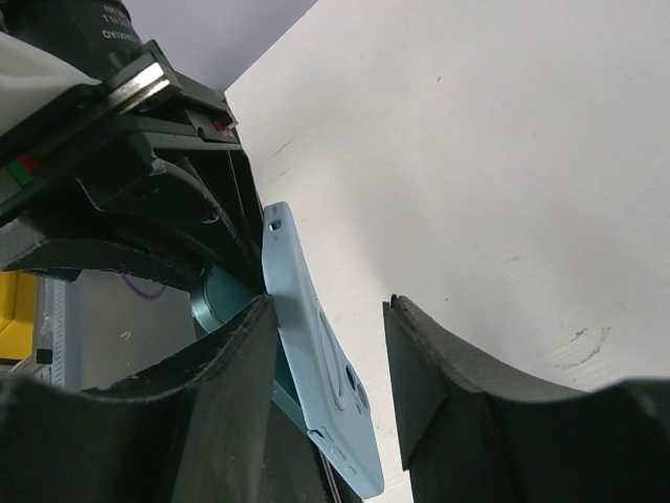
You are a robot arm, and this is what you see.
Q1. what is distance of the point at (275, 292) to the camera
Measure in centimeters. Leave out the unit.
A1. 14.4

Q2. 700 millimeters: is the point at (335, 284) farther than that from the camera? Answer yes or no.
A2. no

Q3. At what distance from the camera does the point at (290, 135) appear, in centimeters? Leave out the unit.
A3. 56.3

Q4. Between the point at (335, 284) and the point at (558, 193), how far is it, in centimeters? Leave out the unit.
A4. 23.3

